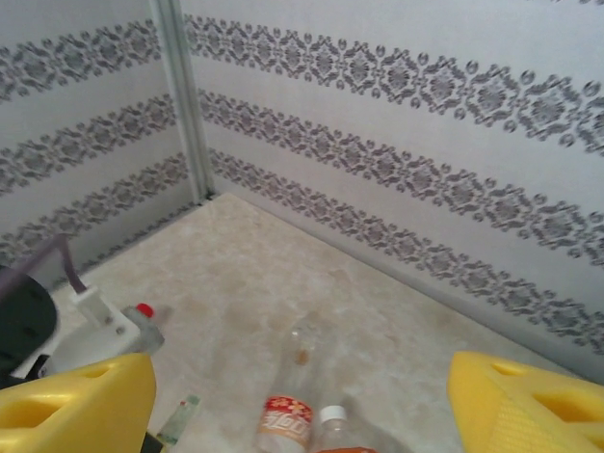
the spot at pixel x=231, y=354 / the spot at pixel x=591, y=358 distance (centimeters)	50.8
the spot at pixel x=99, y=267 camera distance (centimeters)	70.7
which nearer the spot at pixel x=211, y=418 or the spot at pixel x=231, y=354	spot at pixel x=211, y=418
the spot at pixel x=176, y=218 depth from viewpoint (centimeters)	90.7
